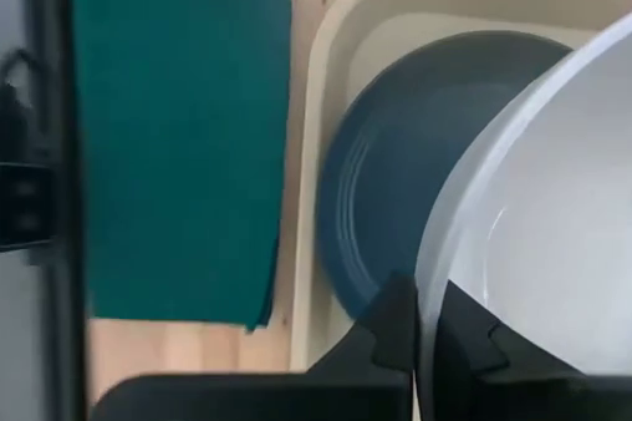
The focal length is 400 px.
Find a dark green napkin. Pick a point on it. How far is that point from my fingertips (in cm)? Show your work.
Where the fingertips would meet: at (406, 293), depth ≈ 10.9 cm
Dark green napkin: at (171, 150), depth ≈ 23.2 cm
Forward = object depth - fingertip depth = 23.2 - 10.9 = 12.3 cm
Right of the fingertips ≈ -12.5 cm
Down from the fingertips ≈ -6.2 cm
Total distance = √(forward² + right² + down²) = √(12.3² + (-12.5)² + (-6.2)²) = 18.6 cm
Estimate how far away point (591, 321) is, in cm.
13.3
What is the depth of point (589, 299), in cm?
13.1
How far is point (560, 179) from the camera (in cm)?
11.4
